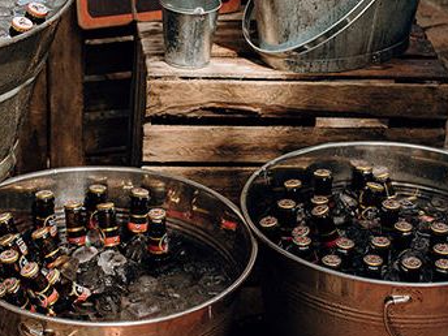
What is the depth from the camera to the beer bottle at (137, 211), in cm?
273.6
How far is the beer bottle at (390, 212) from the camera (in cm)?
275.6
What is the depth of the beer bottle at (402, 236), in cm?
272.1
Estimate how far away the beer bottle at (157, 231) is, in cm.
268.6
